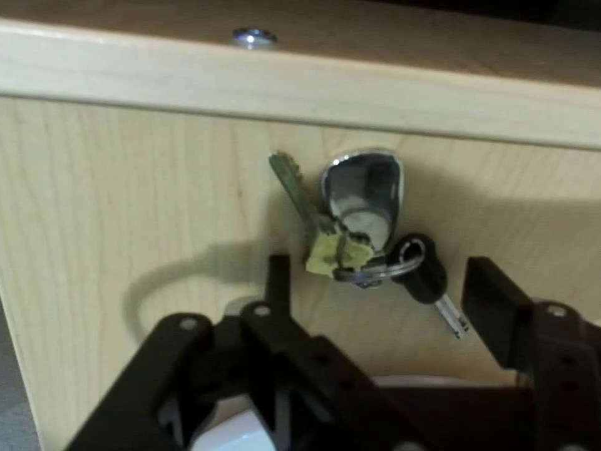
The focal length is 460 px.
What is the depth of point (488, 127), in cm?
14.1
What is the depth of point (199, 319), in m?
0.116
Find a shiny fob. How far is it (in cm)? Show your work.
Position in the image: (364, 188)
Opposite edges: (342, 224), (394, 155)
Span in pixels = sqrt((394 - 342)**2 + (224 - 155)**2) = 86 px
Actual span ~ 2.8 cm
Depth = focal length * actual span / span in pixels = 460 * 2.8 / 86 = 15.0 cm
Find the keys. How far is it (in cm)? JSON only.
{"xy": [361, 247], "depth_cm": 15.5}
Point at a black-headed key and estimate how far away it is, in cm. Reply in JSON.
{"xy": [427, 276], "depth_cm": 16.5}
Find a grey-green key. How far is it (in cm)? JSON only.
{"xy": [293, 182], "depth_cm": 14.2}
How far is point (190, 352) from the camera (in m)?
0.103
